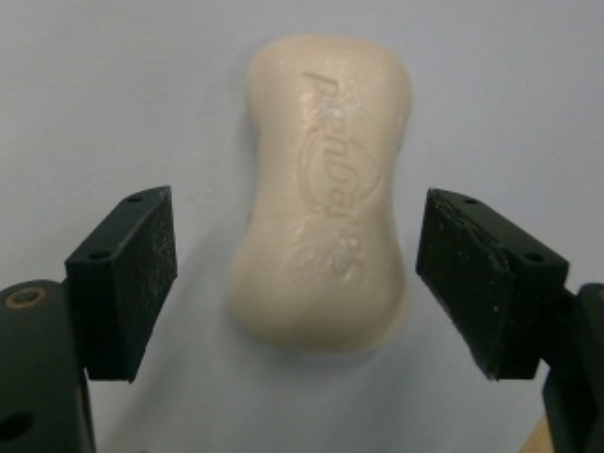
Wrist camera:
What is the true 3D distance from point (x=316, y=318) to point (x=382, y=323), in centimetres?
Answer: about 1.8cm
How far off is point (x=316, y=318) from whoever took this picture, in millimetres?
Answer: about 106mm
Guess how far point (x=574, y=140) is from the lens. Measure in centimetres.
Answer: about 16.0cm
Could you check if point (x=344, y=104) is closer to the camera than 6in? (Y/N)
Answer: Y
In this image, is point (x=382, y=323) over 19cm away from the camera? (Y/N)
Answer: N
